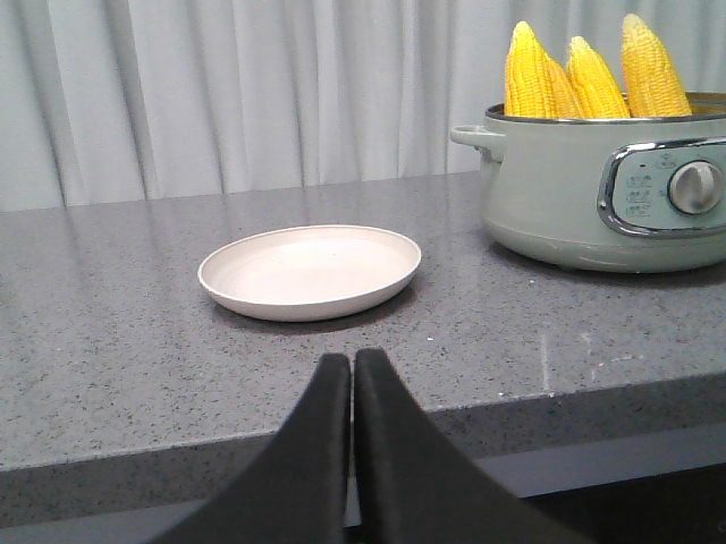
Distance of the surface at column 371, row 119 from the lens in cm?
91.4
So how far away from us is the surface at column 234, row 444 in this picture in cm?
31.4
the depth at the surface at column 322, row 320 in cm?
43.8
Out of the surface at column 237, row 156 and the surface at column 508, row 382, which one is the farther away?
surface at column 237, row 156
